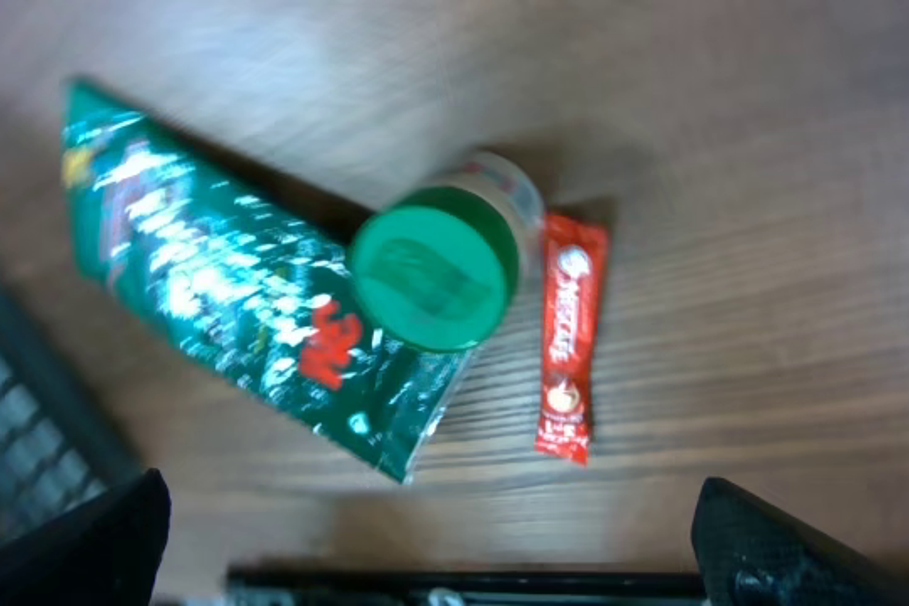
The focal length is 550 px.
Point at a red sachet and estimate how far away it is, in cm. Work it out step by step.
Position in the image: (576, 241)
Edge pixels: (545, 339), (594, 341)
Apparent size = √((594 - 545)² + (341 - 339)²) = 49 px
True size ≈ 2.5 cm
Depth = focal length × true size / apparent size = 550 × 2.5 / 49 = 28.1 cm
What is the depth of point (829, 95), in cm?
21.1
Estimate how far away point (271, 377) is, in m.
0.34
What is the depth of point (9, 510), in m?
0.43
